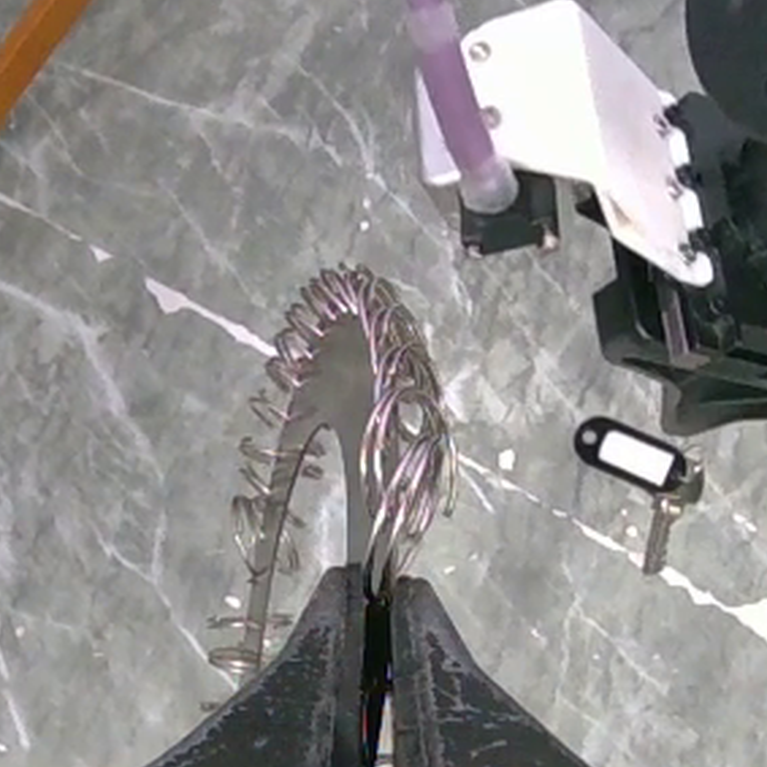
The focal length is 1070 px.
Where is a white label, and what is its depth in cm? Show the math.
Position in the image: (632, 456)
Edges: (601, 440), (667, 471)
Size in the image = √((667 - 601)² + (471 - 440)²) = 73 px
True size ≈ 3.1 cm
Depth = focal length × true size / size in the image = 1070 × 3.1 / 73 = 45.4 cm
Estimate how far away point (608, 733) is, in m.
0.430
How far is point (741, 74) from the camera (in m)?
0.195
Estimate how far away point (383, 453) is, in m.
0.150
